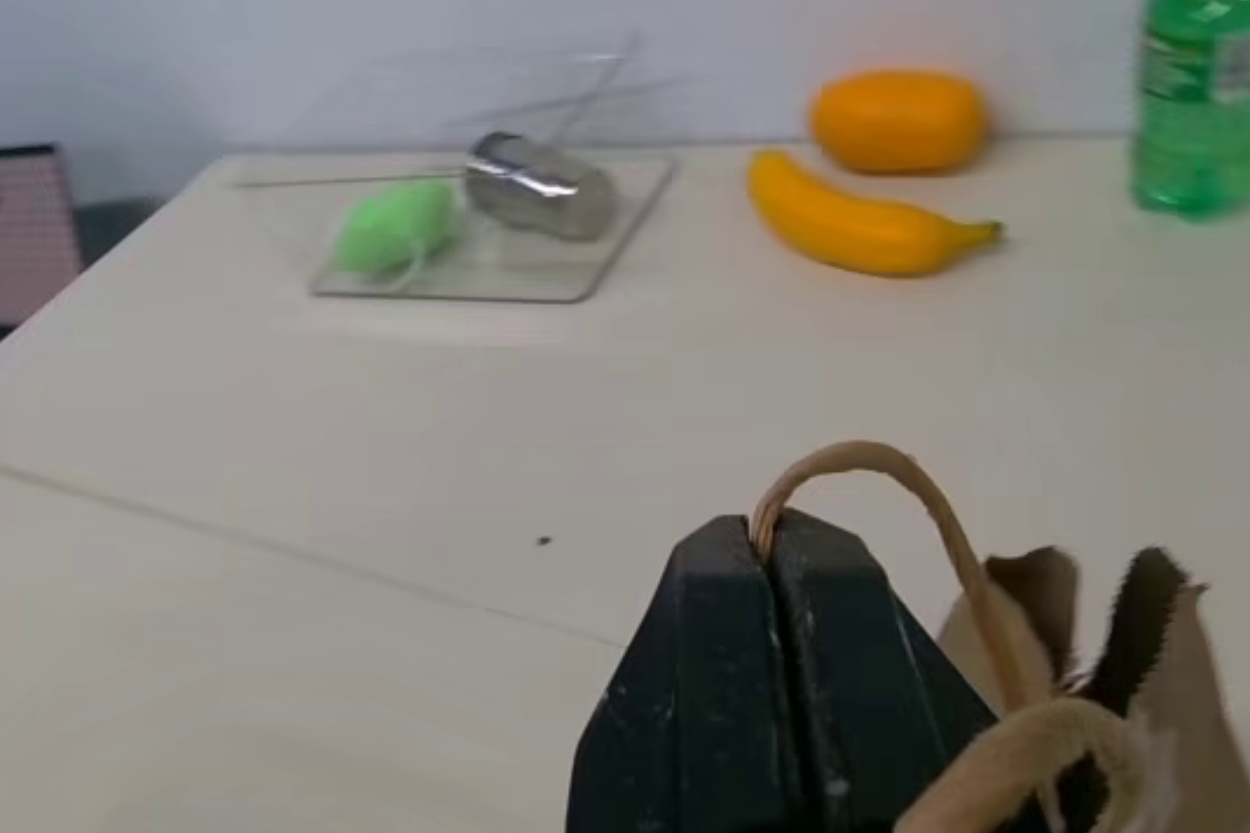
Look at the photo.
1. A list of the two items meant to run from right to left was accidentally written left to right. Which item heads that mistaken list, the orange fruit at (x=893, y=120) or the green ball?
the green ball
2. To line the banana up horizontally with the green ball in the image, which way should it slide, right or left?
left
